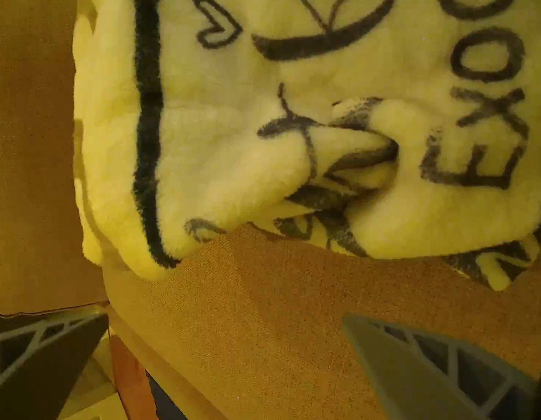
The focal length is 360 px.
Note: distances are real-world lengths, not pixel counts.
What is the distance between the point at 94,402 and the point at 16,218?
2984 mm

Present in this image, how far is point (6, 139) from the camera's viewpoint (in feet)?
1.632

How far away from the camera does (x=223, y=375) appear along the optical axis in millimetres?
380

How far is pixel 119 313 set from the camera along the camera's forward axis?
56.5 cm

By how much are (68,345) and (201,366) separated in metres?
0.360

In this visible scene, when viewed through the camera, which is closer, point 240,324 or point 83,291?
point 240,324

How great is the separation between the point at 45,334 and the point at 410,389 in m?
0.088

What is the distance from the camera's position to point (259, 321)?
0.315m

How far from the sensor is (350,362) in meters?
0.257

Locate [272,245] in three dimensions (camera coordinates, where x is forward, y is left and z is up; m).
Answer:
(0.285, -0.003, -0.028)

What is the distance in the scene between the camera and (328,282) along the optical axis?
0.842 feet

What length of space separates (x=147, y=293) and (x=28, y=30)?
434 mm

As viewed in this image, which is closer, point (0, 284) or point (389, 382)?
point (389, 382)

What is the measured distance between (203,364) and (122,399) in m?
3.180

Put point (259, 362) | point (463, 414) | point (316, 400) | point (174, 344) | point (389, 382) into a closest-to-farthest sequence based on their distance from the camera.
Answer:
point (463, 414), point (389, 382), point (316, 400), point (259, 362), point (174, 344)

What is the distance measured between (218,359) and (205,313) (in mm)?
54

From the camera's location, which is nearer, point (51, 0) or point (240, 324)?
point (240, 324)

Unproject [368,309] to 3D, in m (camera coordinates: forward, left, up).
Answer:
(0.239, -0.066, -0.065)

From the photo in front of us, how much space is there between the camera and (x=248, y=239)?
30.1 cm

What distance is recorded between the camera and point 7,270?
22.79 inches

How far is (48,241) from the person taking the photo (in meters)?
0.579

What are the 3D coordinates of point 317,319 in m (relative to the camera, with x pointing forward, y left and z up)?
(0.269, -0.037, -0.082)

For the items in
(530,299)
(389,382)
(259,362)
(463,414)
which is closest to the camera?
(463,414)
